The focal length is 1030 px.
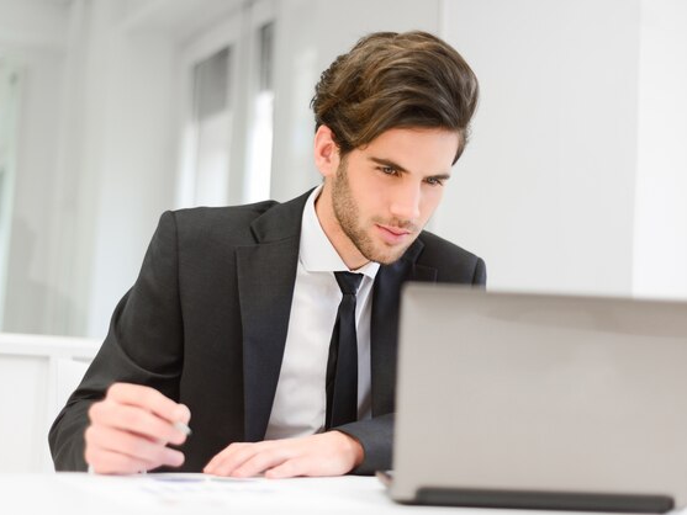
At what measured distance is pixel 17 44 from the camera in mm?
3850

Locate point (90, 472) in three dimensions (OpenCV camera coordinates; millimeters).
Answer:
(-281, 239, 1142)

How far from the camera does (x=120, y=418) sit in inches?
41.5

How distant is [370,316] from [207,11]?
284cm

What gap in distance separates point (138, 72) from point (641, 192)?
2.35 m

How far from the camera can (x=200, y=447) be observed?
1.63 meters

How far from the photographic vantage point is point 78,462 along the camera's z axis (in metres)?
1.28

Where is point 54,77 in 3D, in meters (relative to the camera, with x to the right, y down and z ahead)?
(-1.12, -0.70, 3.99)

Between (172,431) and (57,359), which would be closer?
(172,431)

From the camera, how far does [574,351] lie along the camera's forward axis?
0.89 meters

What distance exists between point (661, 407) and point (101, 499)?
49cm

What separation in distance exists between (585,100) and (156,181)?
2094 millimetres

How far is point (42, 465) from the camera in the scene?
2.33m

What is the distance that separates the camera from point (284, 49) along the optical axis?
3681 mm

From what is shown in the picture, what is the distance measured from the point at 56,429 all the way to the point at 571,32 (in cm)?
186

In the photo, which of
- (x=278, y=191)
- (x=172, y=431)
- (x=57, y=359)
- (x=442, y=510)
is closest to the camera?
(x=442, y=510)

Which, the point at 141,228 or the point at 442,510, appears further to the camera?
the point at 141,228

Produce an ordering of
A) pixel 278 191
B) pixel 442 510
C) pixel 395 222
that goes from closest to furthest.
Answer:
1. pixel 442 510
2. pixel 395 222
3. pixel 278 191

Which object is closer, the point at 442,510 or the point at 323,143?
the point at 442,510

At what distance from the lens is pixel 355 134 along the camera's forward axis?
1.66m

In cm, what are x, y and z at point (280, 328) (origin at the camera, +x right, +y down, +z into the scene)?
(-10, 11, 161)

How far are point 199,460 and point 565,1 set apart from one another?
5.70 feet

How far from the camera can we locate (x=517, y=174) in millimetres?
2852
